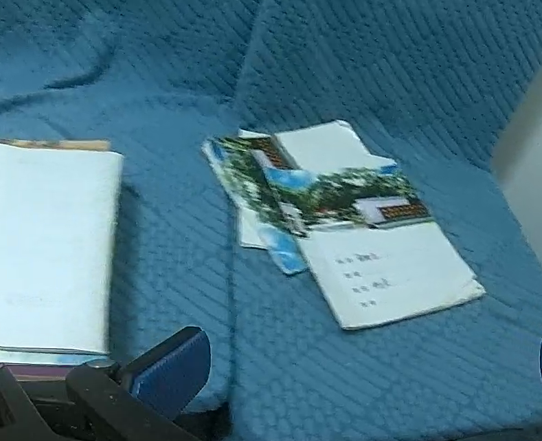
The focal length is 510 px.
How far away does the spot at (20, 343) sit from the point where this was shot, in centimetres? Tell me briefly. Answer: The spot at (20, 343) lies at roughly 29.9 cm from the camera.
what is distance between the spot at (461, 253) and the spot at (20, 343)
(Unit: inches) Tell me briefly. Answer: The spot at (20, 343) lies at a distance from the spot at (461, 253) of about 17.1 in.
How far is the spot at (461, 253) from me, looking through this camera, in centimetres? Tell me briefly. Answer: In camera coordinates, the spot at (461, 253) has a depth of 52.7 cm.
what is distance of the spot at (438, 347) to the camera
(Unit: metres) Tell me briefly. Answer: The z-distance from the camera to the spot at (438, 347) is 0.431 m.
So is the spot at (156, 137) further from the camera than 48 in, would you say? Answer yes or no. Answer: No.
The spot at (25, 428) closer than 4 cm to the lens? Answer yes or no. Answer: No.
